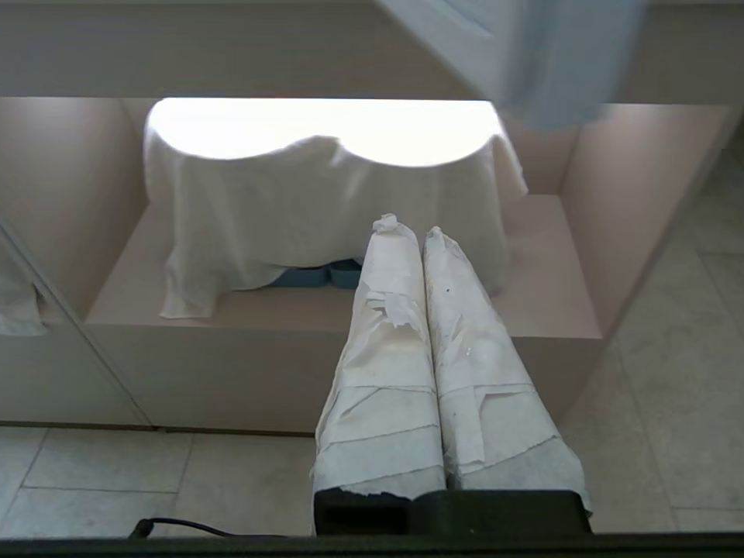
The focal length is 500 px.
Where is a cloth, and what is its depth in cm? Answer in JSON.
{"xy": [276, 171], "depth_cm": 68.5}
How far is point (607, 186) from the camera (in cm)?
75.4
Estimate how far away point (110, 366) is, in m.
0.89
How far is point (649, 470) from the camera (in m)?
1.05
